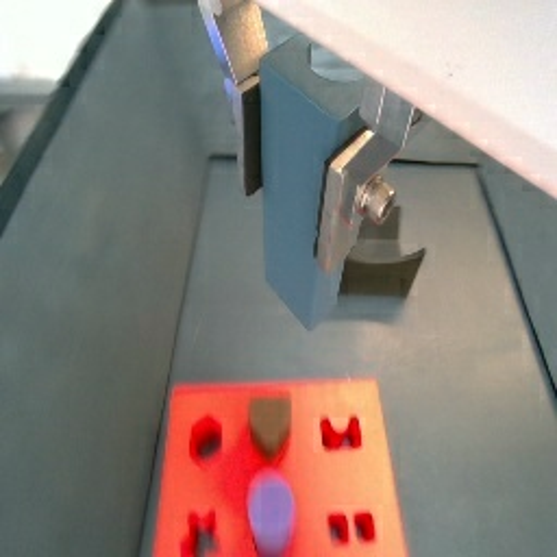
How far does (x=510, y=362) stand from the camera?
1.473 ft

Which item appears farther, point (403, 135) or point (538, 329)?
point (538, 329)

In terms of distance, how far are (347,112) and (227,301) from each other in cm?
39.8

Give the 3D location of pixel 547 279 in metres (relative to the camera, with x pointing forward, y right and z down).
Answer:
(0.474, 0.387, -0.001)

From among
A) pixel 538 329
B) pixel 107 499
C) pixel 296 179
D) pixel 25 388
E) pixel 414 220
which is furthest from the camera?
pixel 414 220

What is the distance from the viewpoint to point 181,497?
12.98 inches

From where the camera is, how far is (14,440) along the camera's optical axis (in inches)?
11.57

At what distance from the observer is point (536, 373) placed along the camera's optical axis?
17.40 inches

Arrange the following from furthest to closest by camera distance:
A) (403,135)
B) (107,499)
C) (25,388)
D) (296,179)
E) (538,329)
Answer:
(538,329), (107,499), (25,388), (296,179), (403,135)

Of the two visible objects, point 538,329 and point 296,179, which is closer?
point 296,179

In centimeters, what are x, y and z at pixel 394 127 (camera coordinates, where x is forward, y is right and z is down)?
(9.8, 3.6, -3.3)

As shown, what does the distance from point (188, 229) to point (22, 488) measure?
32.3cm

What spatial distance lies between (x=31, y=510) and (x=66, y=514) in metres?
0.03

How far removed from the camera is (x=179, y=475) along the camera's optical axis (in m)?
0.34

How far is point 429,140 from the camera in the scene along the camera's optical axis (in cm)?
62.1

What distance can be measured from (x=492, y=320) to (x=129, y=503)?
0.50 metres

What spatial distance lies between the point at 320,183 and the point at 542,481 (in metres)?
0.43

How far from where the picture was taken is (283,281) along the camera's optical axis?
189 millimetres

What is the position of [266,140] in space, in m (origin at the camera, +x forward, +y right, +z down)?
(0.142, -0.002, -0.044)

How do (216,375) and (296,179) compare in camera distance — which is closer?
(296,179)

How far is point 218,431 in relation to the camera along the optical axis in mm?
380

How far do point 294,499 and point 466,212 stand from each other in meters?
0.47

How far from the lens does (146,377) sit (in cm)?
41.0
